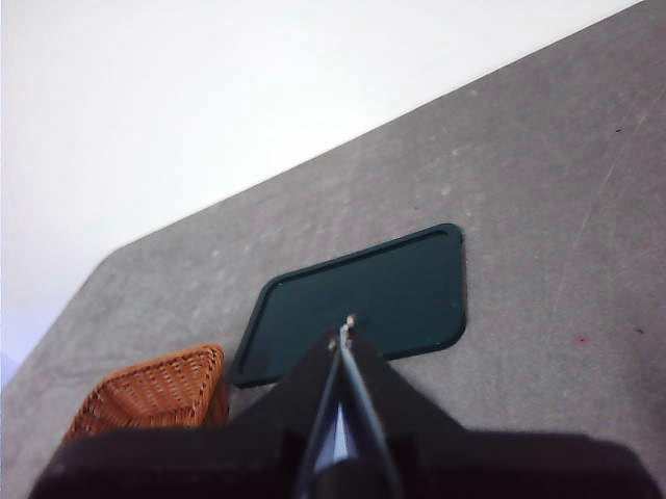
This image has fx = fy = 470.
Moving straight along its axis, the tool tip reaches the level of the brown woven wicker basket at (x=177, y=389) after 31 cm.
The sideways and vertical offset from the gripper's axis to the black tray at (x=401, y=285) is 6 cm to the right and 14 cm down.
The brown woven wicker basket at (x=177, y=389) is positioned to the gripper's left.
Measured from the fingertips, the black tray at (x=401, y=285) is 35 cm away.
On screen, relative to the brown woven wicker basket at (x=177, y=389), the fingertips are higher.
